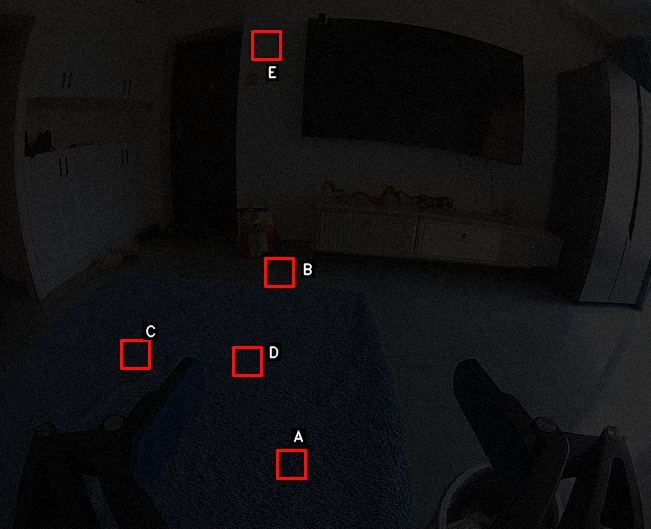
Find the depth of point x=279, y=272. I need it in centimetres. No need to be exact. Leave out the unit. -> 177
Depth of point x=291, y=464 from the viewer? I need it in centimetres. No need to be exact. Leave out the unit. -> 22
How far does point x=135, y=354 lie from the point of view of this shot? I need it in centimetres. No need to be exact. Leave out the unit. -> 34
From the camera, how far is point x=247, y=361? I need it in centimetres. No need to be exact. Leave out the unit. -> 35
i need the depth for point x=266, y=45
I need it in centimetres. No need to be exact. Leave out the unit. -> 161
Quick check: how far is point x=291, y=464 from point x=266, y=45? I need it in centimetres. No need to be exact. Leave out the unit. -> 225
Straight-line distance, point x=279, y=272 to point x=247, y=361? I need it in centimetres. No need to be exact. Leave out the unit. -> 143
